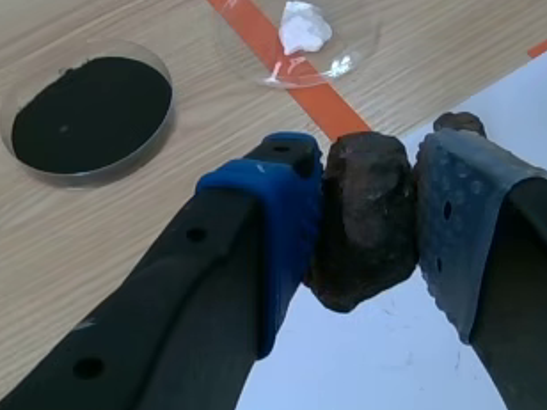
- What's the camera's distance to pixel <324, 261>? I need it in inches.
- I'd estimate 6 in.
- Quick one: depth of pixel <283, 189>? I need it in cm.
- Its depth is about 12 cm.
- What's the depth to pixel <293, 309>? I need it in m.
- Depth: 0.30 m.
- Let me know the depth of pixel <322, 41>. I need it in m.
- The depth is 0.37 m.
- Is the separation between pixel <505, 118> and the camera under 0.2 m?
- no
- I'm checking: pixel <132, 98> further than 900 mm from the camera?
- no
